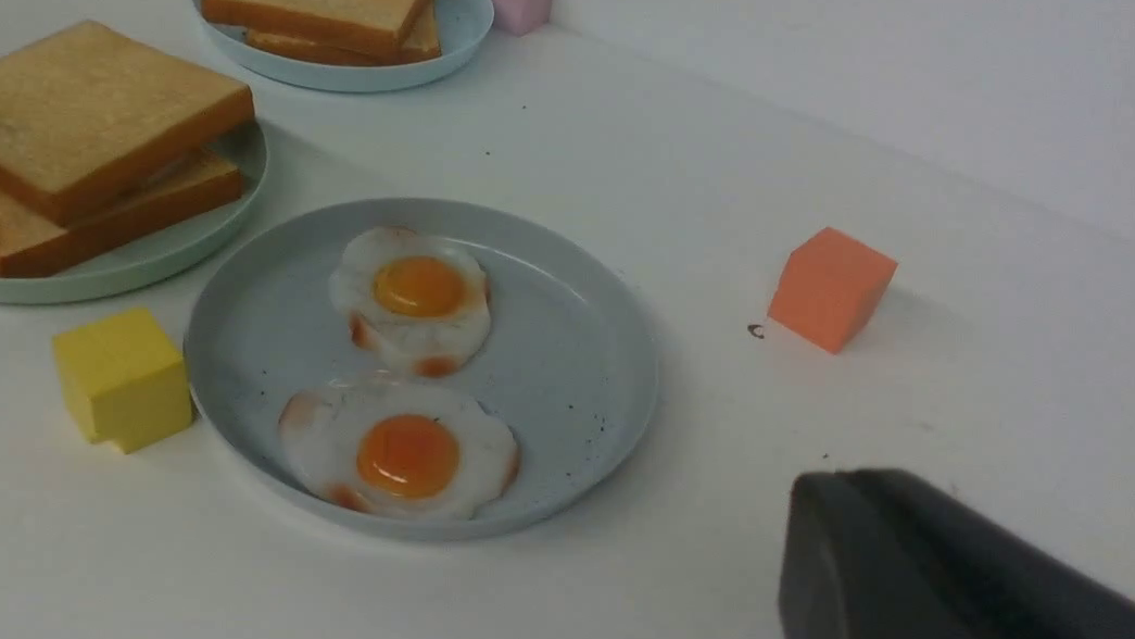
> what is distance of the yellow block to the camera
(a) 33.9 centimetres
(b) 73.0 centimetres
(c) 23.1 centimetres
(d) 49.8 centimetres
a
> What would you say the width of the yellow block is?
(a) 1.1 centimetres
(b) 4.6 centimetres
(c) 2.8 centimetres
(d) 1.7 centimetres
b
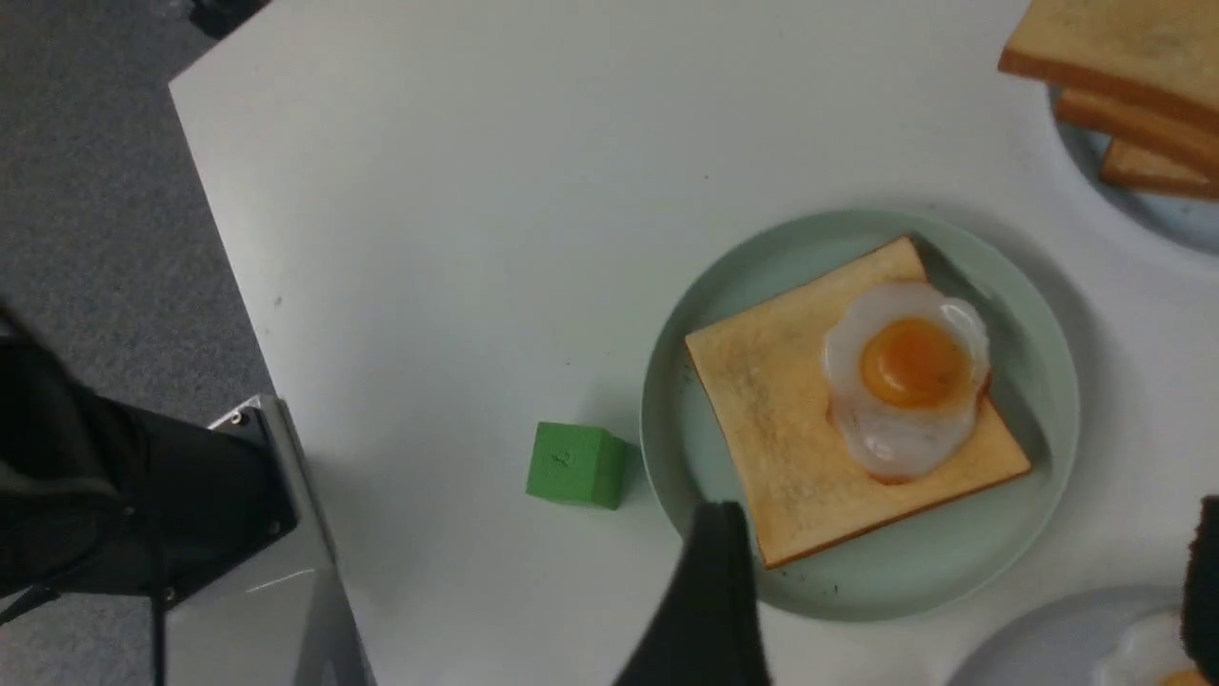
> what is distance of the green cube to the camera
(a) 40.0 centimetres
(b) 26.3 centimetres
a
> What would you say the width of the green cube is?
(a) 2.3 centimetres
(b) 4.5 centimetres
b
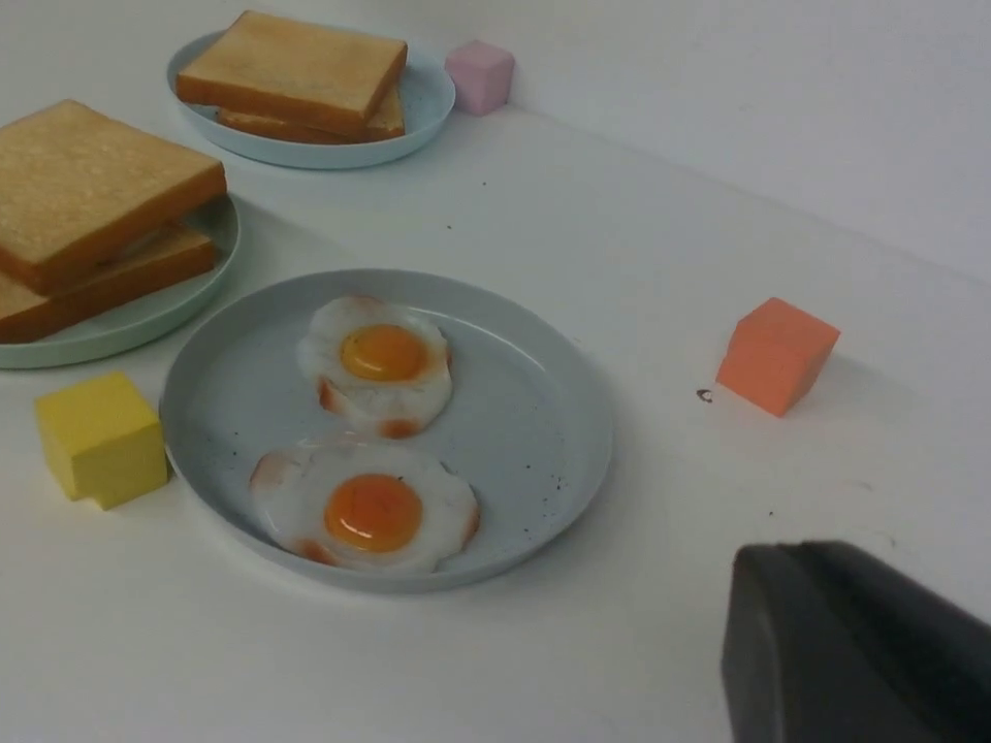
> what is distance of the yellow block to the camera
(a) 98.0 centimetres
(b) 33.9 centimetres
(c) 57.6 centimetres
b
